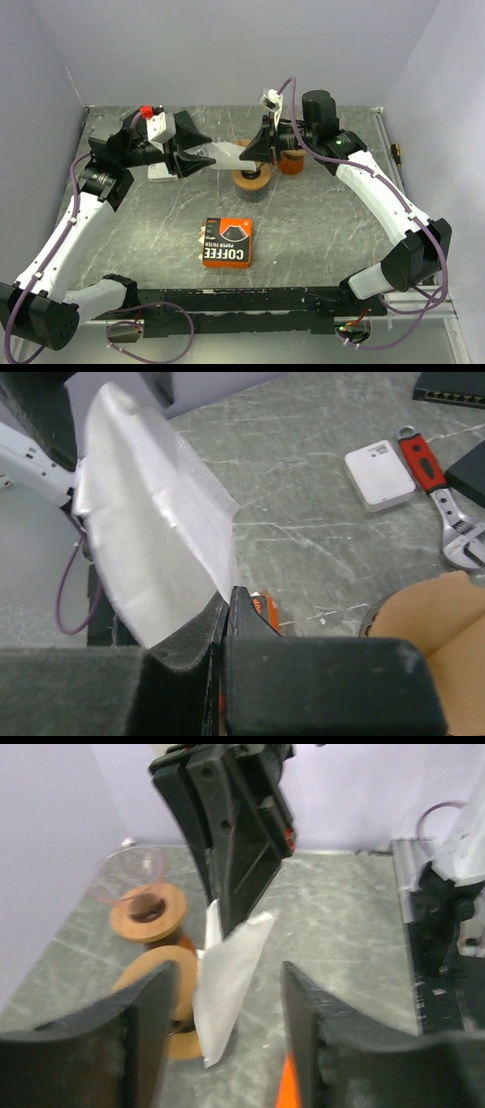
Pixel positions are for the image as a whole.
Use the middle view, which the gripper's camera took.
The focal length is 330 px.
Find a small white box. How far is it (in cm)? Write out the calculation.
Position in the image: (380, 474)
Edge pixels: (356, 487), (402, 464)
Apparent size = √((402 − 356)² + (487 − 464)²) = 51 px
True size ≈ 7.4 cm
Distance = focal length × true size / apparent size = 330 × 7.4 / 51 = 47.9 cm
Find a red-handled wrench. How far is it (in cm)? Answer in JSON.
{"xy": [442, 501], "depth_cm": 45.1}
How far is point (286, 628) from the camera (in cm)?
44.9
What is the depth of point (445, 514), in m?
0.44
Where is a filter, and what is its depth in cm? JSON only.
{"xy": [154, 554], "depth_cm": 13.9}
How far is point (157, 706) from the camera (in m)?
0.04
